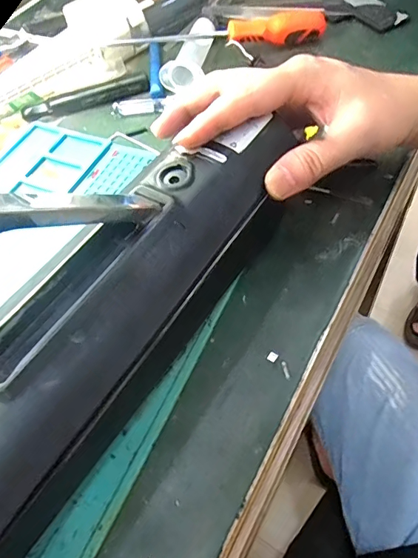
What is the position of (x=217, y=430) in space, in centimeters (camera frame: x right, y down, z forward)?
(0.5, 8.2, 23.9)

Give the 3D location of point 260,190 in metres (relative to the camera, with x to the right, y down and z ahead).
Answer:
(0.029, -0.050, 0.249)

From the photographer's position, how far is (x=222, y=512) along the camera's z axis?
0.216 meters

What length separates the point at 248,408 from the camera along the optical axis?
0.799 feet

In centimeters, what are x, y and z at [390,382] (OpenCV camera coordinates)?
(20.0, 11.4, 48.8)

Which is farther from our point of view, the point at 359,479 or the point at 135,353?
the point at 359,479

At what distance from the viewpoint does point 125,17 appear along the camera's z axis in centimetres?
43.1

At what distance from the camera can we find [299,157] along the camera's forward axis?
24.8 centimetres

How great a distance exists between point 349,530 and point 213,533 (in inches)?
14.35

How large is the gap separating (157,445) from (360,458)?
1.094 ft

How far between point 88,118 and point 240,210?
0.242m

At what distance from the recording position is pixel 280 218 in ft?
1.040

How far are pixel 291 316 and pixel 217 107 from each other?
0.428ft

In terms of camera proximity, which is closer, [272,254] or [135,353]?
[135,353]

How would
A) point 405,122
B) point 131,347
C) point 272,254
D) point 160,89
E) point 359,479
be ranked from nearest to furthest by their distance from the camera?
point 131,347 → point 405,122 → point 272,254 → point 160,89 → point 359,479

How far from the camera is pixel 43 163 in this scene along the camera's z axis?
0.376 metres

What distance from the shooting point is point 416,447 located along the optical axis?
0.451 meters

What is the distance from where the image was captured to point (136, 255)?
0.689 feet

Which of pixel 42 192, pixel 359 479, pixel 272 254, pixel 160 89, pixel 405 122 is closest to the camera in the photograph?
pixel 405 122

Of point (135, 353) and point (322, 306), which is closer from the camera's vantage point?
point (135, 353)

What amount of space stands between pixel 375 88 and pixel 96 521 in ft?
0.911

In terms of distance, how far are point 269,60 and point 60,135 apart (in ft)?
0.727

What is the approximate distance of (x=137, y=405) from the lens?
0.250 meters
